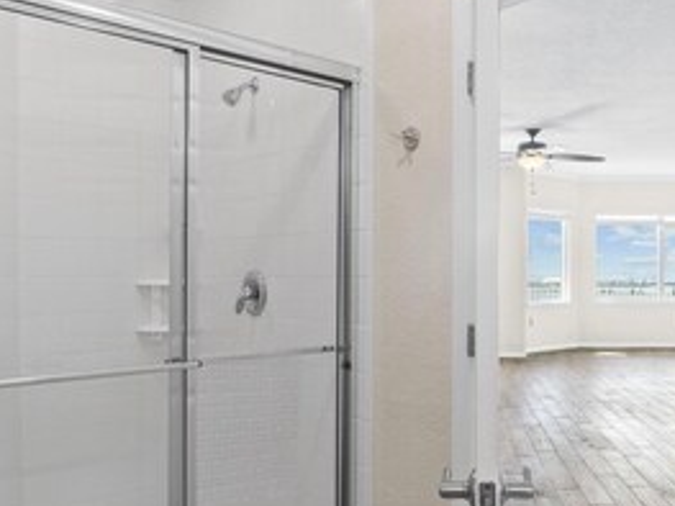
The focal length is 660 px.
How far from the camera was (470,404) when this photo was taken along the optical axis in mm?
1883

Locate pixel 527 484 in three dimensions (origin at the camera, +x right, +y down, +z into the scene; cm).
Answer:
(33, 39, 106)

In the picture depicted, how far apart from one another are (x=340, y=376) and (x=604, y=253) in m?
8.45

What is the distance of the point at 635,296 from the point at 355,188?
8705 millimetres

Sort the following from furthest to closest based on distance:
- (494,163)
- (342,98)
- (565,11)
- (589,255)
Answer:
(589,255), (565,11), (342,98), (494,163)

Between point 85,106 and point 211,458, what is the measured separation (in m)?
1.22

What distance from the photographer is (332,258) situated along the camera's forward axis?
7.69 feet

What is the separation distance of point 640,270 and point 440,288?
348 inches

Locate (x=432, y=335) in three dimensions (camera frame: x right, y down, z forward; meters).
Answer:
(0.31, 0.26, 2.02)

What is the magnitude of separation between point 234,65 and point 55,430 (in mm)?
1499

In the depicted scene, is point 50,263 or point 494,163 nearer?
point 494,163

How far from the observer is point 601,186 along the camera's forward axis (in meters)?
9.56

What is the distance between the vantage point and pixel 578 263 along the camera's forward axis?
9591 mm

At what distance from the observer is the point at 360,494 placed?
7.31 feet

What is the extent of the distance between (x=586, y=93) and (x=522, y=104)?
57 cm

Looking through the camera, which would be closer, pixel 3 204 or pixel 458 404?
pixel 458 404

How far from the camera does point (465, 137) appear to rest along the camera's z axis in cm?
191

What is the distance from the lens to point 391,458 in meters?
2.15

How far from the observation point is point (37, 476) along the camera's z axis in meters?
2.63

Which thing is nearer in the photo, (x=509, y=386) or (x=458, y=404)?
(x=458, y=404)

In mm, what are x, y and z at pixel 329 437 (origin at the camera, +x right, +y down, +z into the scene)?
(0, 651, 2336)

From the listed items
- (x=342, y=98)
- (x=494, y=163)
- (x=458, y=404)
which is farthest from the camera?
(x=342, y=98)

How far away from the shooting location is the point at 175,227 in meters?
2.15
